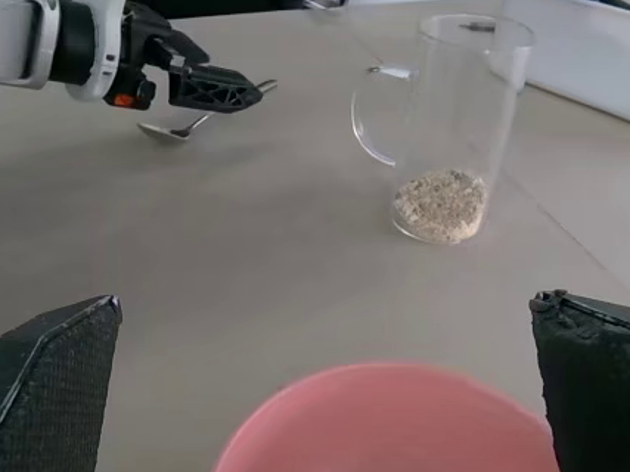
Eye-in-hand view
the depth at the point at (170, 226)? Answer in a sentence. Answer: Measured from the camera, the point at (170, 226) is 15 inches away.
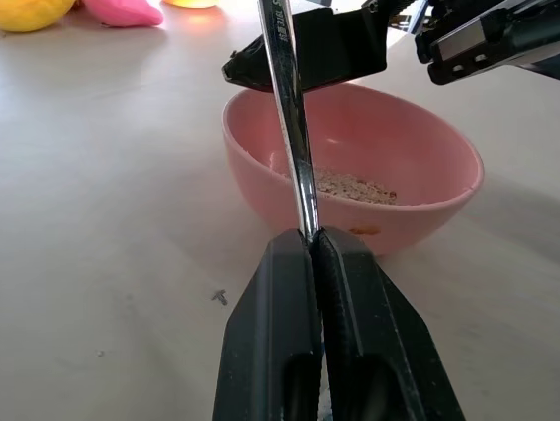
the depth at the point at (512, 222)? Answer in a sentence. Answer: Measured from the camera, the point at (512, 222) is 10 inches away.
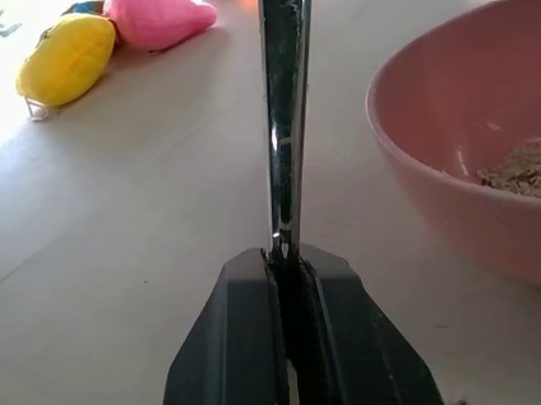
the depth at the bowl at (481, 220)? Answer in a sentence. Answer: Measured from the camera, the bowl at (481, 220) is 5 inches away.
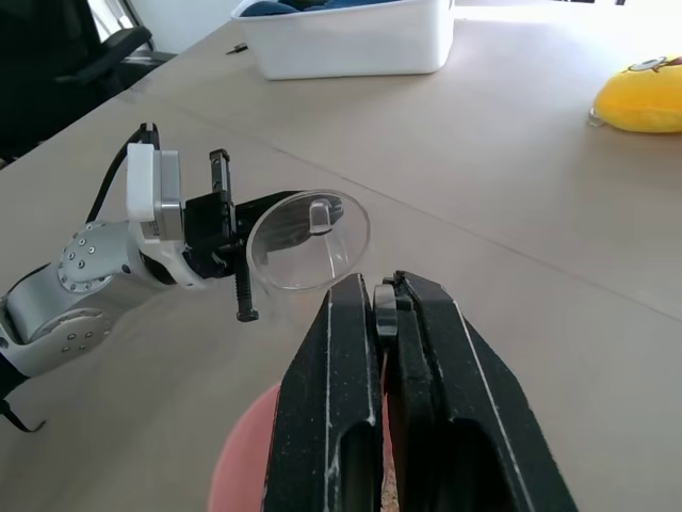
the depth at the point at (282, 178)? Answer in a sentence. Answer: Measured from the camera, the point at (282, 178) is 17 inches away.
